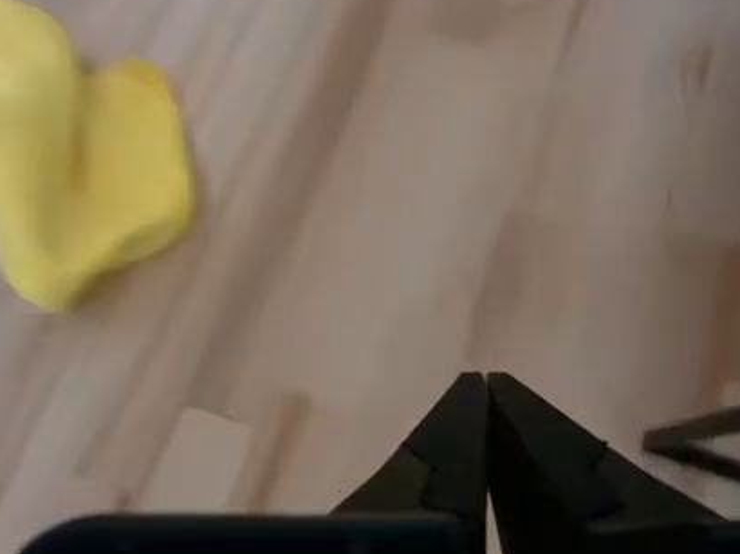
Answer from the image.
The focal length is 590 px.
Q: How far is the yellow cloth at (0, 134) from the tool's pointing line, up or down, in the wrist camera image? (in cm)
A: Up by 3.6 cm.
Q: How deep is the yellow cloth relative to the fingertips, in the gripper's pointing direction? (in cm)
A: 20.6 cm.
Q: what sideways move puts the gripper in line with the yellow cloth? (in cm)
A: Left by 22.8 cm.
